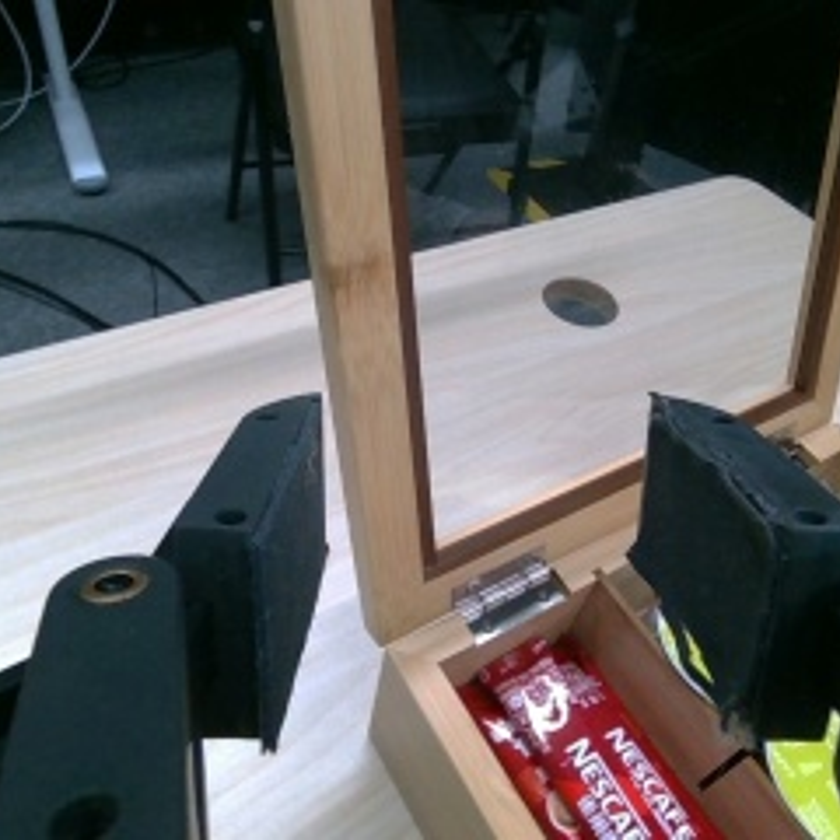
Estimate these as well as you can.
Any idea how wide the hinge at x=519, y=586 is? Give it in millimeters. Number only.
20
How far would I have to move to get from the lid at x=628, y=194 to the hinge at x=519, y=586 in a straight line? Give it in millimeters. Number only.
132
